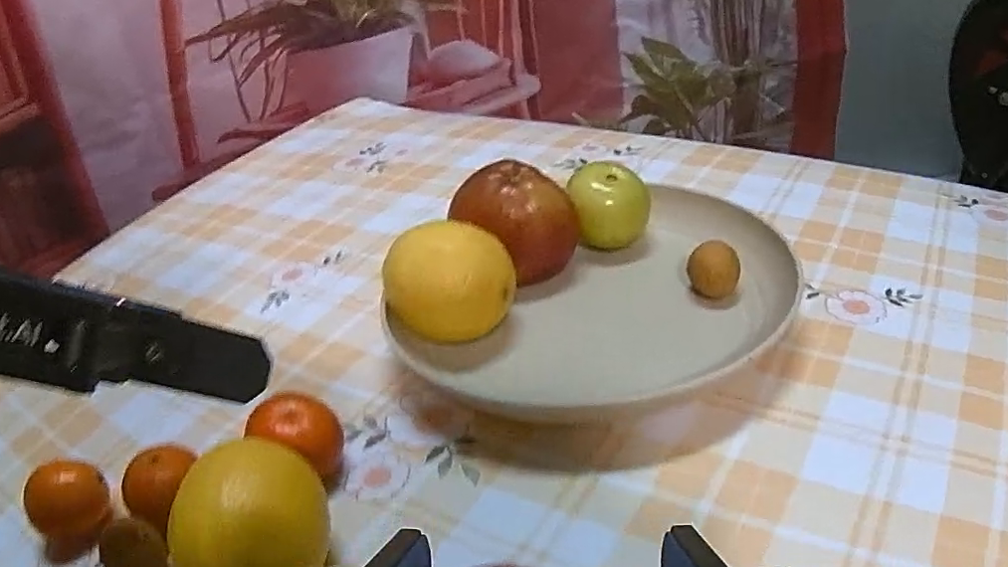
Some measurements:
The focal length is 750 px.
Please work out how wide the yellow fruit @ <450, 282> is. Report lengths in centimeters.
It measures about 6.0 centimeters.
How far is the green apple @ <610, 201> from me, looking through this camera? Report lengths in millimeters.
Around 377 millimeters.
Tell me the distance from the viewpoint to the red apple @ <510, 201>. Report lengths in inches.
13.8 inches or so.
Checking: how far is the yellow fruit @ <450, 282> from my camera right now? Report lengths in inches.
Maybe 12.5 inches.
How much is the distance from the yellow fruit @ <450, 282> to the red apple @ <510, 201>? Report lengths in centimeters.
I'd say 6.0 centimeters.
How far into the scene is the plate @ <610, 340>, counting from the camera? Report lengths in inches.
Estimated at 13.3 inches.
